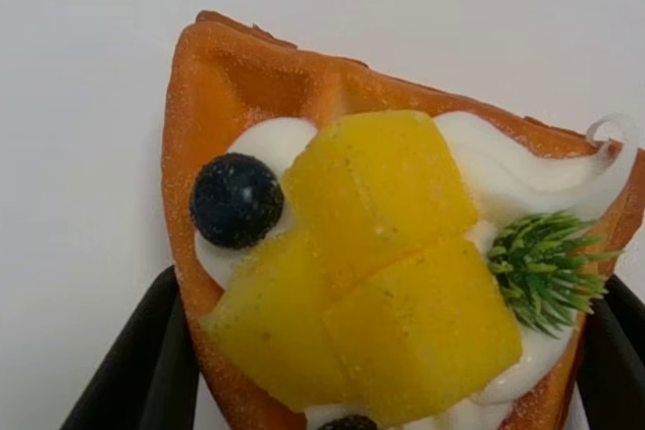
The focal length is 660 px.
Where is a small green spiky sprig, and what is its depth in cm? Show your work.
Position in the image: (539, 261)
Endpoints: (519, 219), (586, 312)
Apparent size = √((586 − 519)² + (312 − 219)²) = 115 px
Physical size ≈ 1.6 cm
Distance from the camera = focal length × physical size / apparent size = 660 × 1.6 / 115 = 9.2 cm
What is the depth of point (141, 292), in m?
0.14
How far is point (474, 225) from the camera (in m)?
0.09
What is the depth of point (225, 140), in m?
0.11
